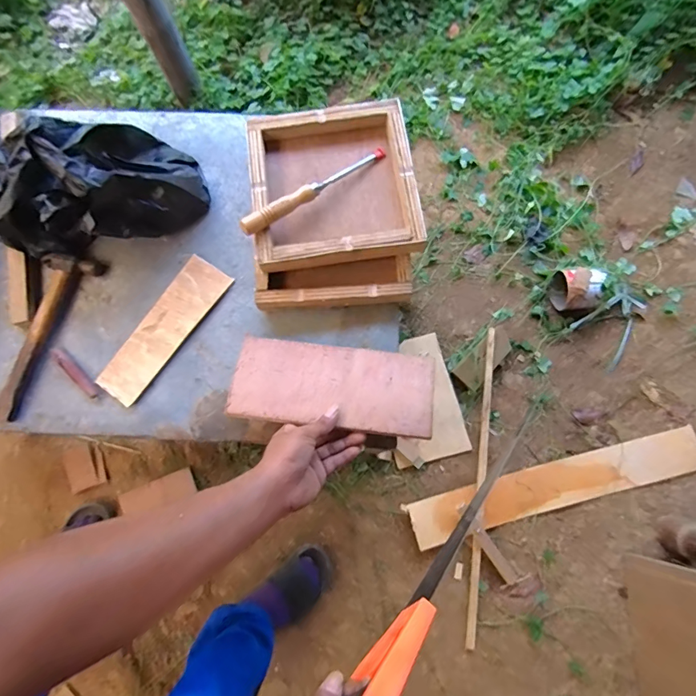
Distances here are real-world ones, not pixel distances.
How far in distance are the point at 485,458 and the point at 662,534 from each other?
0.439m

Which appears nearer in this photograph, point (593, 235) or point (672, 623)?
point (672, 623)

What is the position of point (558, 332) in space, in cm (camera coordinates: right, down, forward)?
(57.2, -4.1, 118.8)

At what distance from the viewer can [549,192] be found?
1.274m

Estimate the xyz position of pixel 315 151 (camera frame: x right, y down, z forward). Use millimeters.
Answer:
(-48, -290, 646)

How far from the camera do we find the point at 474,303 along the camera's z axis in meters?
1.232

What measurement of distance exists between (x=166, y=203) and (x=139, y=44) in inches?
51.12

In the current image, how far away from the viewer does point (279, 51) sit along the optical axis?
4.402 ft

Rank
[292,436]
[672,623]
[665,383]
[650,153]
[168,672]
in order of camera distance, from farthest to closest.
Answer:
[650,153] > [665,383] > [168,672] > [672,623] > [292,436]

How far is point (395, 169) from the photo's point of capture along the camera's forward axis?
2.034ft

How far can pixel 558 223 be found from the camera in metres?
1.255

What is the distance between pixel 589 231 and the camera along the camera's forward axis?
125.6 centimetres

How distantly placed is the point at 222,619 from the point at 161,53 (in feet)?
4.432

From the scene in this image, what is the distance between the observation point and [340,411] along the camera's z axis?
1.816ft

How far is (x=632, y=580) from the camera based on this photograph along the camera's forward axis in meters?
1.034

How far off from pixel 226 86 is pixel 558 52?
1.014 m

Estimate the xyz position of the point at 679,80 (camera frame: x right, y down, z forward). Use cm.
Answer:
(100.2, -80.8, 132.3)

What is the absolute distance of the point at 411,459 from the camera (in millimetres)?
1107

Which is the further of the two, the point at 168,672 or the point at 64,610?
the point at 168,672

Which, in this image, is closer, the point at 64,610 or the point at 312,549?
the point at 64,610

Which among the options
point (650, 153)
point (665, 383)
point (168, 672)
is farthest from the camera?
point (650, 153)

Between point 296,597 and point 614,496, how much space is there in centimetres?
82.8

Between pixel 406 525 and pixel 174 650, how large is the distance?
65.4 centimetres
